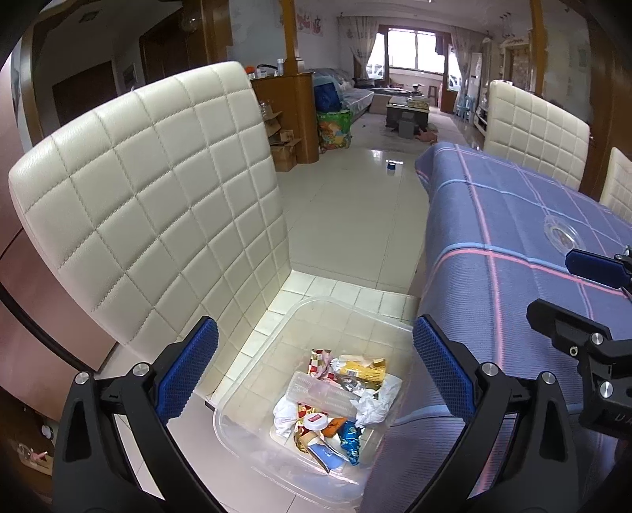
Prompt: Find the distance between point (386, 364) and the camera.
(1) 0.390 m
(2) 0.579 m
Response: (1) 0.390 m

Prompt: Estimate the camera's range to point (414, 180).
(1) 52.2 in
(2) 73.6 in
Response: (2) 73.6 in

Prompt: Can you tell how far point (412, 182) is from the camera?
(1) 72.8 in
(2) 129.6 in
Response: (1) 72.8 in

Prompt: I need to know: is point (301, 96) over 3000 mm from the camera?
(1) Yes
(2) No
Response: (2) No

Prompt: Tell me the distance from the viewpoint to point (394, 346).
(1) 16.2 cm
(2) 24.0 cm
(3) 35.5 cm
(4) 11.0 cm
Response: (3) 35.5 cm

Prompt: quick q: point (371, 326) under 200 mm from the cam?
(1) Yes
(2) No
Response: (2) No

